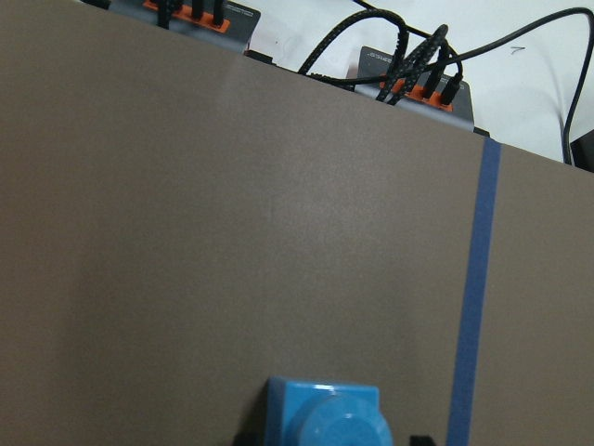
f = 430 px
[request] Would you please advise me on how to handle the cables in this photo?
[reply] Please move the black cables gently and avoid tugging on them, so that their connections aren't strained.
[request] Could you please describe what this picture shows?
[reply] The picture shows a greyish-brown surface with a blue strip running along it, a blue object with a rounded top at the bottom edge, and black cables near dark devices with orange parts at the top.
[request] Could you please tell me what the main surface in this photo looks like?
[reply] A flat, plain greyish-brown surface.
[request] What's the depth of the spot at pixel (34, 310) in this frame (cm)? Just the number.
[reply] 16.1
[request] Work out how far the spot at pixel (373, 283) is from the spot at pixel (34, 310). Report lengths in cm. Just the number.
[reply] 13.6
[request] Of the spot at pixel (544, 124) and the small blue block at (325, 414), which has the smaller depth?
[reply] small blue block at (325, 414)
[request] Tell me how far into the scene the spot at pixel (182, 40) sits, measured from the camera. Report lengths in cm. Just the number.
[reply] 20.8
